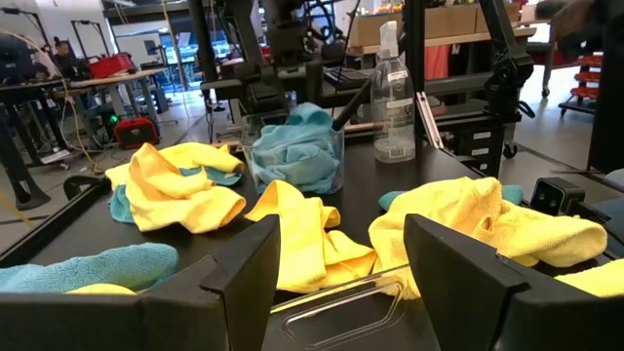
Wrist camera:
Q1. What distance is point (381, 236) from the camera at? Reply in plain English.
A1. Point (381, 236) has a depth from the camera of 362 mm.

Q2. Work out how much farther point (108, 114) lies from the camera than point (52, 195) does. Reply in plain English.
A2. The front-to-back separation from point (52, 195) back to point (108, 114) is 1159 mm.

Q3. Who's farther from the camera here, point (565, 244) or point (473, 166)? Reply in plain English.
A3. Comparing point (565, 244) with point (473, 166), the object at greater depth is point (473, 166).

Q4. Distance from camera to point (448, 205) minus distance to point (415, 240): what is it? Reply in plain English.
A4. Along the viewing axis, point (448, 205) lies beyond point (415, 240) by 260 mm.

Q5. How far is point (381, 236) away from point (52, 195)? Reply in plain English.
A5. The actual distance between point (381, 236) and point (52, 195) is close to 3646 mm.

